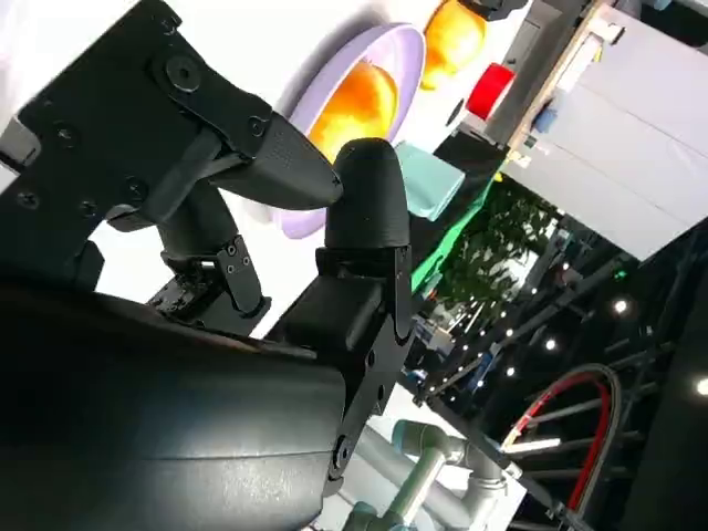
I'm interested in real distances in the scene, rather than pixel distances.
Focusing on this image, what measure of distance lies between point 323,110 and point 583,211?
265.7cm

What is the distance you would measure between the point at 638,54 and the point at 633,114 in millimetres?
278

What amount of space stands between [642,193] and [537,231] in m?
1.42

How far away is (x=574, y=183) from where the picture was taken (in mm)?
2431

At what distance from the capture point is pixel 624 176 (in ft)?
7.31

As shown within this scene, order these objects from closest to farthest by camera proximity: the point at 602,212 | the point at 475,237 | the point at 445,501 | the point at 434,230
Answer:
1. the point at 434,230
2. the point at 445,501
3. the point at 602,212
4. the point at 475,237

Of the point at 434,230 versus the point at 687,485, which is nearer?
the point at 434,230

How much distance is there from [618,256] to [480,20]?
514.6 cm

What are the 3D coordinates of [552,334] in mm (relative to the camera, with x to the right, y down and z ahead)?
(2377, 785, 5184)

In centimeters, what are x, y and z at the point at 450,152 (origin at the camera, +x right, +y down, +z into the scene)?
(26.4, -32.3, 118.9)

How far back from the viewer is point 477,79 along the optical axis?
760mm

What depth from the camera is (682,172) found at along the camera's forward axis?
2.04 metres

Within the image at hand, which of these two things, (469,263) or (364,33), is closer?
(364,33)

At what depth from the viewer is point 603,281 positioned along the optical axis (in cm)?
485.7

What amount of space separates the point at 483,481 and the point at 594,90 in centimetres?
179.0

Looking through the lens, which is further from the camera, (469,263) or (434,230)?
(469,263)

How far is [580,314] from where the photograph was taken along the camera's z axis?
5017mm

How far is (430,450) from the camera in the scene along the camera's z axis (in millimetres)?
1435

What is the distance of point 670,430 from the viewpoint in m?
3.30

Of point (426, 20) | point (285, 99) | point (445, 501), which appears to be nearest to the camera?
point (285, 99)

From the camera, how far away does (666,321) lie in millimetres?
4019

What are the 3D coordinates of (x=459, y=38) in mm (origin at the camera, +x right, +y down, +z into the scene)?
(100, -220, 408)

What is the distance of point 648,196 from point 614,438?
100.08 inches
